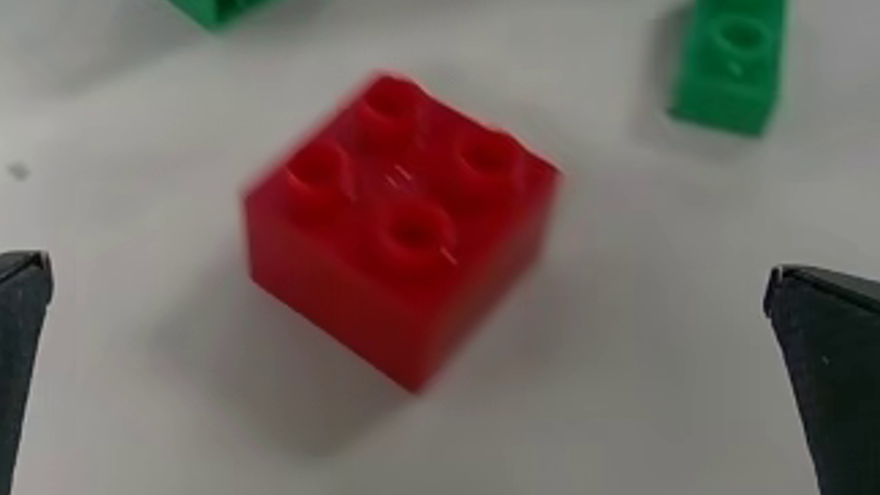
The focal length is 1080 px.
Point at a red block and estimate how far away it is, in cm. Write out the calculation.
Pixel: (397, 218)
Edges: (319, 325), (467, 114)
Span in the image = √((467 − 319)² + (325 − 114)²) = 258 px
Real span ≈ 3.6 cm
Depth = focal length × real span ÷ span in the image = 1080 × 3.6 ÷ 258 = 15.1 cm
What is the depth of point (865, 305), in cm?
8.8
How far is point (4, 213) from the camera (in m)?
0.167
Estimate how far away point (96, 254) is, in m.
0.162
